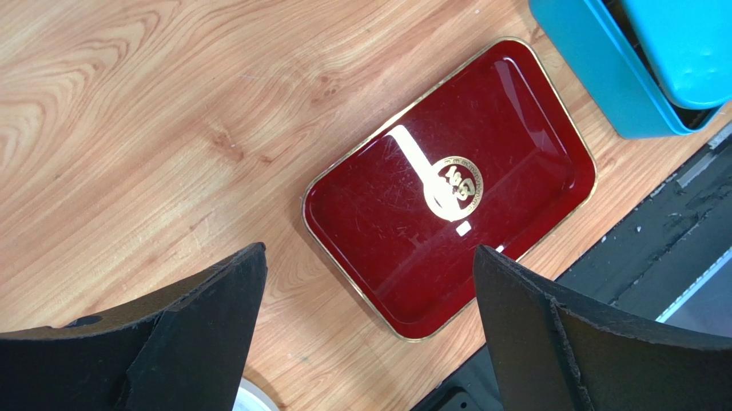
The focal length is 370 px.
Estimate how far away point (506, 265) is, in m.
0.115
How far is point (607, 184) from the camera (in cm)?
36.7
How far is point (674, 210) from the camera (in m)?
0.388
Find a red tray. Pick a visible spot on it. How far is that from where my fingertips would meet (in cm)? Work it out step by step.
Where the fingertips would meet: pixel (369, 256), depth ≈ 14.9 cm
Red tray: pixel (516, 145), depth ≈ 33.4 cm
Ahead = object depth − fingertip depth = 33.4 − 14.9 = 18.5 cm
Right of the fingertips ≈ 13.2 cm
Down from the fingertips ≈ -7.6 cm
Distance = √(ahead² + right² + down²) = √(18.5² + 13.2² + (-7.6)²) = 24.0 cm
